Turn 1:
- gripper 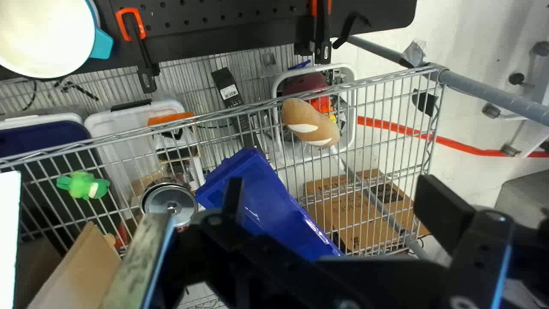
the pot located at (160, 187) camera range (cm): 57
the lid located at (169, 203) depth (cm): 59
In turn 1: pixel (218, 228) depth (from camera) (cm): 11
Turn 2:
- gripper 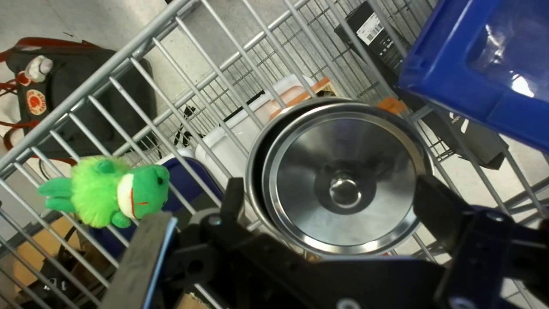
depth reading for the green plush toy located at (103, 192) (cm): 20
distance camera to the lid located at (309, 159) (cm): 19
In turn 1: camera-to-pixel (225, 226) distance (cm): 11
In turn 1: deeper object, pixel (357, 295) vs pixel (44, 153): pixel (44, 153)
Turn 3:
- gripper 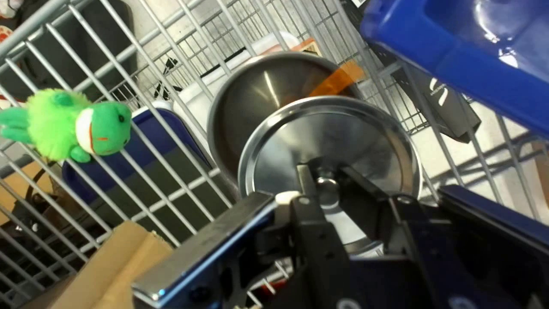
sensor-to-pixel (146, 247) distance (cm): 26
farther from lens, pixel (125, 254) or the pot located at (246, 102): pixel (125, 254)
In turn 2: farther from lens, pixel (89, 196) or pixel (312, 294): pixel (89, 196)
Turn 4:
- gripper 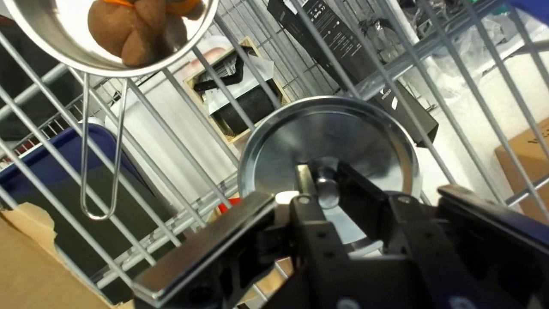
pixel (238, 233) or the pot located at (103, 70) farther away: pot located at (103, 70)
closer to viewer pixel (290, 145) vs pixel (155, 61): pixel (155, 61)
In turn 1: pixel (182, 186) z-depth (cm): 58
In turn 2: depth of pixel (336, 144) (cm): 18
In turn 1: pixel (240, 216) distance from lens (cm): 13
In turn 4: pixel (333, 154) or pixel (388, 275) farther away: pixel (333, 154)
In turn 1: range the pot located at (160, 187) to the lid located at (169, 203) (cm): 4
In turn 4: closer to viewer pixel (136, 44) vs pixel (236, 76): pixel (136, 44)
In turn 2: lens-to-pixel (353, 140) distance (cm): 18
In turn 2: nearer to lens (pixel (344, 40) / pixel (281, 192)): pixel (281, 192)
